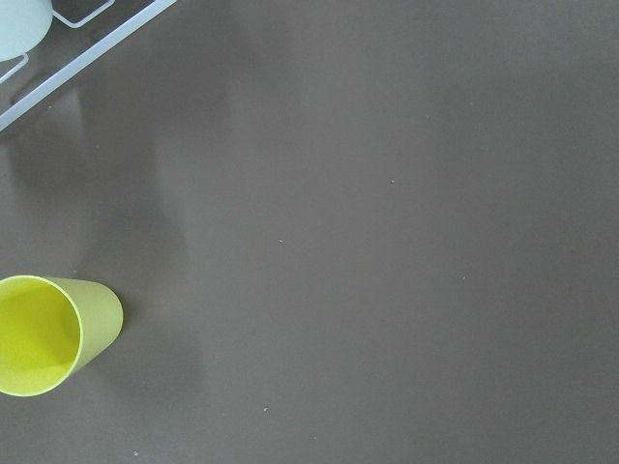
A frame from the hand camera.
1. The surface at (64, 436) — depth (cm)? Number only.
35.3
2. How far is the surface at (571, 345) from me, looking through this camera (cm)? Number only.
34.7
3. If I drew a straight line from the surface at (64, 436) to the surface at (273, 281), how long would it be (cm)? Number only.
20.5
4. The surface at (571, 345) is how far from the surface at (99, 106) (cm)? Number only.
41.7
